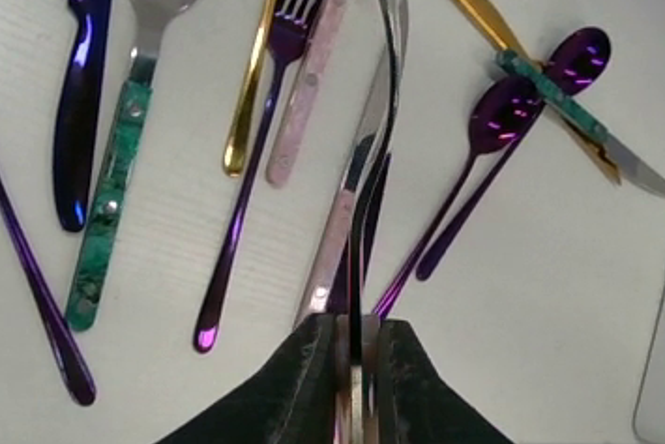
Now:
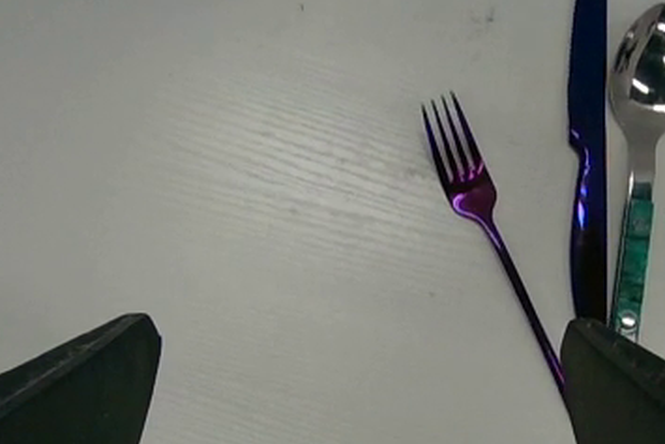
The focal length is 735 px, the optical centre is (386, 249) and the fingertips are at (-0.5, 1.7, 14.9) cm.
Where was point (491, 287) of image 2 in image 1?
out of view
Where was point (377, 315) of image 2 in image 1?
out of view
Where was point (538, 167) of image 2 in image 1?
[26, 26]
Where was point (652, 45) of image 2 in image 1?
out of view
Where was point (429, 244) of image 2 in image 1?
out of view
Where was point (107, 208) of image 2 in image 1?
out of view
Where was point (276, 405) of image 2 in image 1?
out of view
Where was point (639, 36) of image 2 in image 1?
out of view
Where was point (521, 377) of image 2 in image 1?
out of view
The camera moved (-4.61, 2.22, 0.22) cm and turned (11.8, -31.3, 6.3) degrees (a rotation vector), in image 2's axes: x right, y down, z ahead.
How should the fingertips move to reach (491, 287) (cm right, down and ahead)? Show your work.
Match in image 1: out of view, so can't triangulate
Depth by eye ≈ 34.7 cm
Right of the camera = (x − centre x) × depth ÷ focal length = (491 − 386) × 34.7 ÷ 735 = 5.0 cm
Down from the camera = (y − centre y) × depth ÷ focal length = (287 − 249) × 34.7 ÷ 735 = 1.8 cm
Offset = (right, down, depth) − fingertips = (5.0, 1.8, 34.7) − (-0.5, 1.7, 14.9) = (5.5, 0.1, 19.8) cm
Is that point where the fingertips would close? no
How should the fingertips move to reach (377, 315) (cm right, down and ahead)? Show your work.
Match in image 1: out of view, so can't triangulate
Depth by eye ≈ 34.2 cm
Right of the camera = (x − centre x) × depth ÷ focal length = (377 − 386) × 34.2 ÷ 735 = -0.4 cm
Down from the camera = (y − centre y) × depth ÷ focal length = (315 − 249) × 34.2 ÷ 735 = 3.1 cm
Offset = (right, down, depth) − fingertips = (-0.4, 3.1, 34.2) − (-0.5, 1.7, 14.9) = (0.1, 1.4, 19.3) cm
Is that point where the fingertips would close? no
